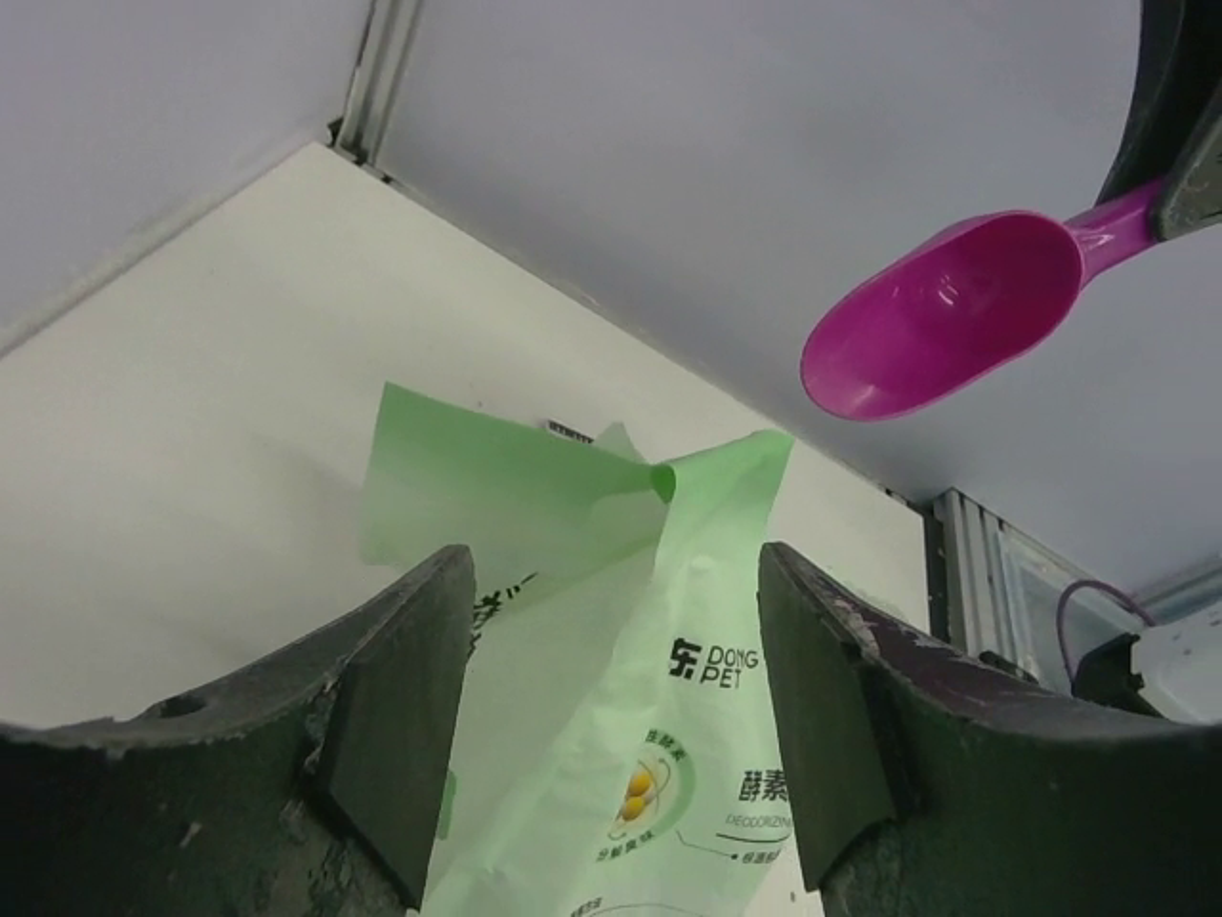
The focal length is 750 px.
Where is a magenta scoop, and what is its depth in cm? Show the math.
Position in the image: (969, 300)
Edges: (944, 229), (1024, 351)
Apparent span = √((1024 - 944)² + (351 - 229)²) = 146 px
True span ≈ 5.9 cm
Distance = focal length × true span / apparent span = 750 × 5.9 / 146 = 30.3 cm
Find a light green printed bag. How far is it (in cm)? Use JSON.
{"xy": [617, 782], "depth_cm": 22.3}
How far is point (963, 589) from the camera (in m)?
0.745
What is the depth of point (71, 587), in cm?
36.8
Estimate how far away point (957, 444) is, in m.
0.806
